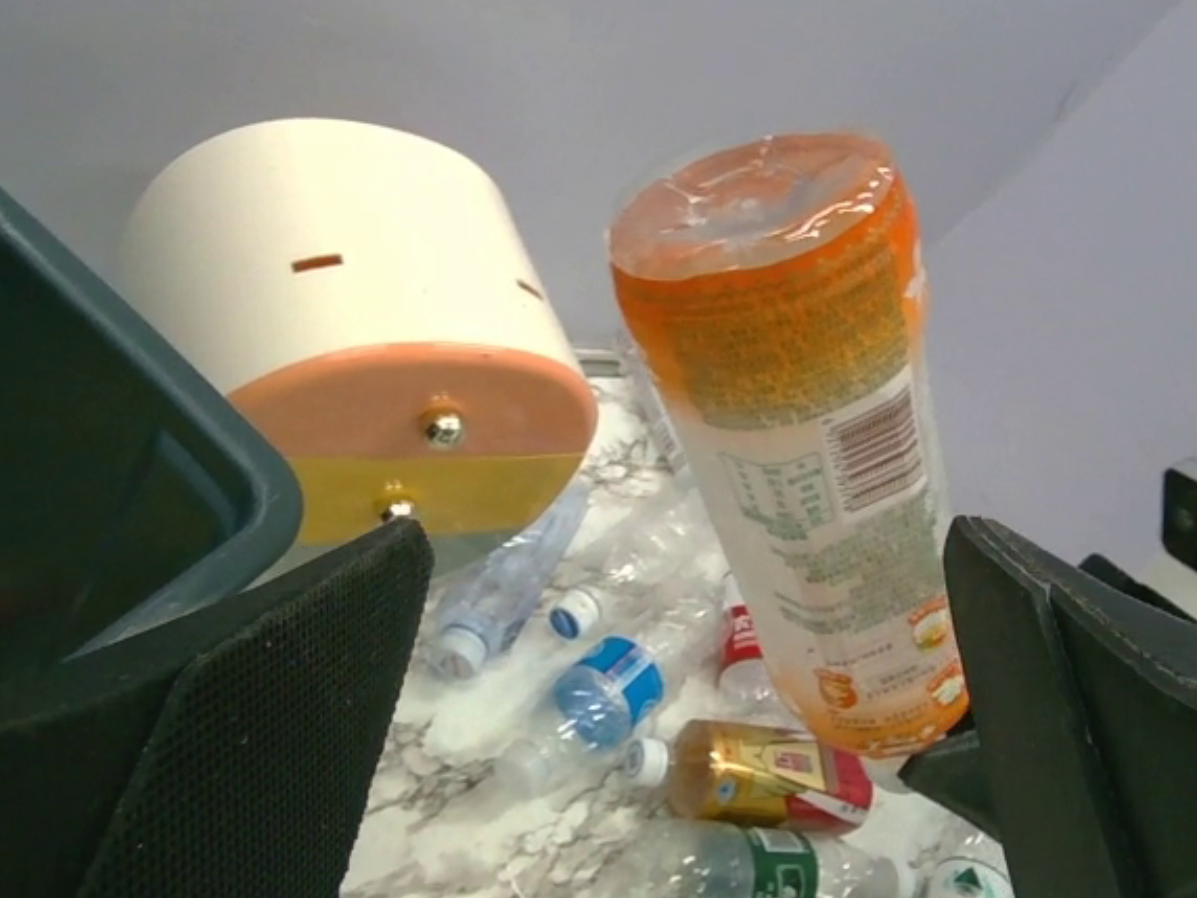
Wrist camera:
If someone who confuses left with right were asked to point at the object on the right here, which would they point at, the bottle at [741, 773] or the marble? The marble.
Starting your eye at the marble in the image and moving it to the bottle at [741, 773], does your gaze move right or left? Right.
